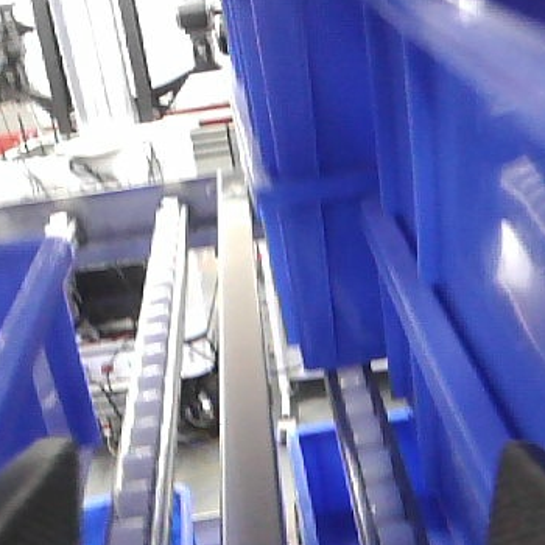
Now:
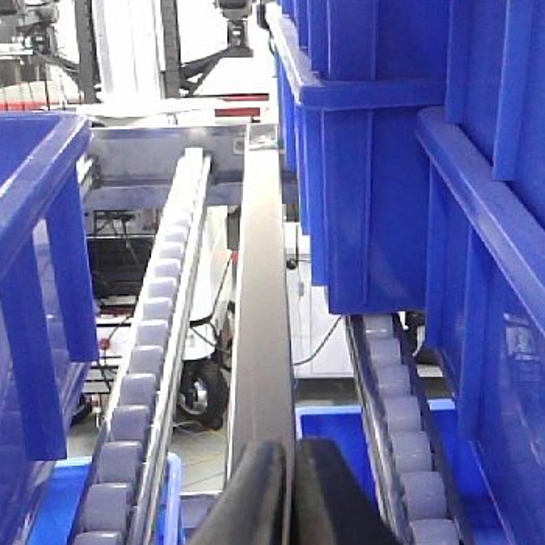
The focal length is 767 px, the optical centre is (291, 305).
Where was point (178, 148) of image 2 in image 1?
[155, 201]
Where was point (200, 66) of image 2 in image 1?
[170, 86]
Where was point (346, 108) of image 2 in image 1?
[297, 203]
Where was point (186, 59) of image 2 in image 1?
[155, 85]
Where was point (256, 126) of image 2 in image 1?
[226, 174]
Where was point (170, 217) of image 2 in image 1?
[153, 278]
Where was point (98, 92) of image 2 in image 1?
[73, 120]
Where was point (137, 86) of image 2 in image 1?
[111, 112]
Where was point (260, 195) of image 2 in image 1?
[234, 251]
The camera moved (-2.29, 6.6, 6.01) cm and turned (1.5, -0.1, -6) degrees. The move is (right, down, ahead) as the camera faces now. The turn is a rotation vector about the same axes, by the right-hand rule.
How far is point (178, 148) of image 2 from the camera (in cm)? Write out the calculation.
Match in image 1: (155, 201)
Lens distortion: small
Corrected for the turn = (155, 201) rotated by (-1.5, 0.1, 6) degrees = (167, 208)
Parallax in y = 208 − 148 = 60 px
Pixels from centre = 208 − 305 = -97 px
Depth = (focal length × move down − pixels from centre × move ahead) ÷ parallax = (767 × 6.6 − (-97) × 6.01) ÷ 60 = (5062.2 − (-582.97)) ÷ 60 = 5645.17 ÷ 60 = 94.1 cm
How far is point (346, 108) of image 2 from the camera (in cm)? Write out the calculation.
Match in image 1: (297, 203)
Lens distortion: small
Corrected for the turn = (297, 203) rotated by (-1.5, 0.1, 6) degrees = (308, 225)
Parallax in y = 225 − 108 = 117 px
Pixels from centre = 225 − 305 = -80 px
Depth = (focal length × move down − pixels from centre × move ahead) ÷ parallax = (767 × 6.6 − (-80) × 6.01) ÷ 117 = (5062.2 − (-480.8)) ÷ 117 = 5543 ÷ 117 = 47.4 cm
